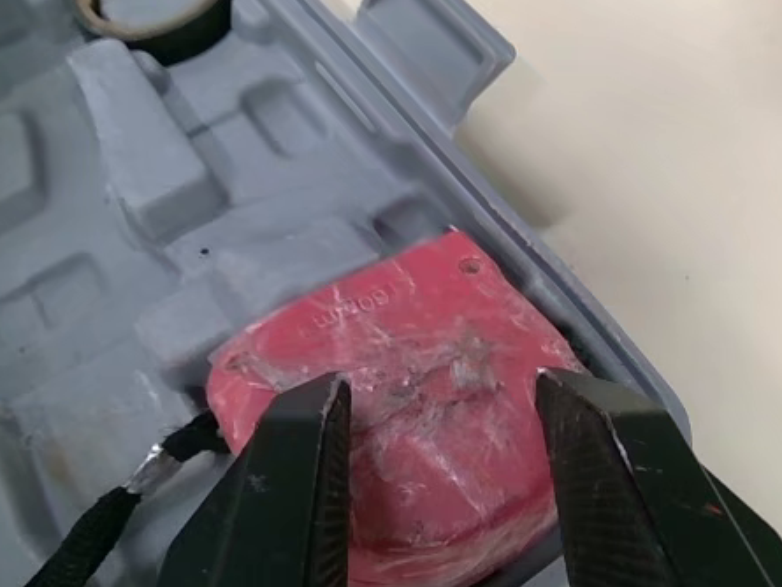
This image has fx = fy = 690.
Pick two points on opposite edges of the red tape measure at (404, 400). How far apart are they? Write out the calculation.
True size: about 5.7 cm
Endpoints: (311, 291), (527, 546)
Size in the image = sqrt((527 - 311)^2 + (546 - 291)^2) = 334 px
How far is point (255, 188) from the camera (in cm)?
14.9
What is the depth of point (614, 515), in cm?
7.0
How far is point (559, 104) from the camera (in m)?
0.17
